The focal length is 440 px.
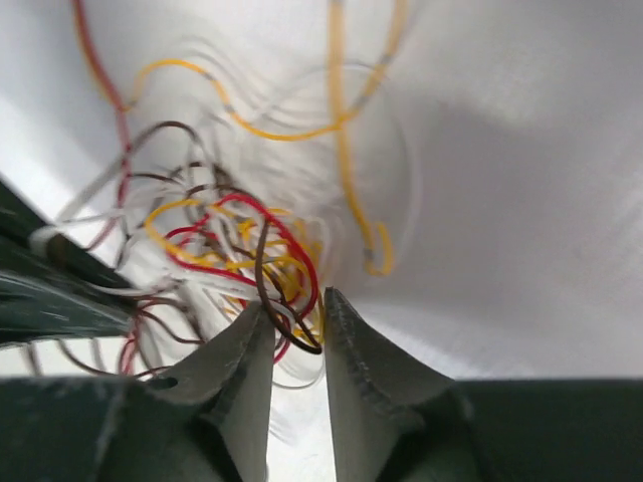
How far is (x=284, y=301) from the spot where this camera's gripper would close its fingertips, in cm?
1.3

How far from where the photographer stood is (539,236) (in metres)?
0.117

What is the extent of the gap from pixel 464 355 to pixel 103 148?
0.169 m

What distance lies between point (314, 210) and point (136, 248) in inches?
4.02

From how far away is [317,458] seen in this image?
19.0 cm

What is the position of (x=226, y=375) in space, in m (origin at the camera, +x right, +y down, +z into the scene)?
(-0.017, 0.024, 0.077)

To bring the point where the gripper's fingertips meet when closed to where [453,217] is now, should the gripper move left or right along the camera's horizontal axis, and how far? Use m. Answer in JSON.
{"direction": "right", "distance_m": 0.045}

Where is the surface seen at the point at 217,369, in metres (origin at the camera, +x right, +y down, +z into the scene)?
(-0.019, 0.024, 0.080)

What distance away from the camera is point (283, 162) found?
5.78 inches

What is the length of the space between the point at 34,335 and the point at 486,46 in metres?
0.164

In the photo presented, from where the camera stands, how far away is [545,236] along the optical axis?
0.382 feet

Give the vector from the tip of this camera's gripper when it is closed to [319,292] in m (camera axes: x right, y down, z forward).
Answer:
(0.007, -0.001, 0.007)

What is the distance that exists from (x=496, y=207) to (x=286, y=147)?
0.222 feet

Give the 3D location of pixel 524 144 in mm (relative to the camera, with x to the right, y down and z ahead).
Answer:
(51, -24, 111)

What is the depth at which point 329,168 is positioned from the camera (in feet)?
0.458

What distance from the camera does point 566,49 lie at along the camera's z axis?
0.332 ft

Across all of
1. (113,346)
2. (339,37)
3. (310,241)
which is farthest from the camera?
(113,346)

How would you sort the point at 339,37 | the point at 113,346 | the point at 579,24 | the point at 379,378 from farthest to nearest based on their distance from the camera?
the point at 113,346 > the point at 339,37 > the point at 579,24 > the point at 379,378

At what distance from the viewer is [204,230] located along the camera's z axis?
17.3 centimetres

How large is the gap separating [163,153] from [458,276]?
0.121 metres

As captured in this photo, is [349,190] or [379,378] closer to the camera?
[379,378]

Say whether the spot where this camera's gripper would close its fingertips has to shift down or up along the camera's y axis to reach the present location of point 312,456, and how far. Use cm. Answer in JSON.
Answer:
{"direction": "down", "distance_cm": 7.6}

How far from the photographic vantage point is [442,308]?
0.137 metres

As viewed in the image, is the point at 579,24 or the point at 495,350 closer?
the point at 579,24

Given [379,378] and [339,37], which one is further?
[339,37]

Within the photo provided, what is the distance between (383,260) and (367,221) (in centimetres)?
1.4

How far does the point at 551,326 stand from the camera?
124 mm
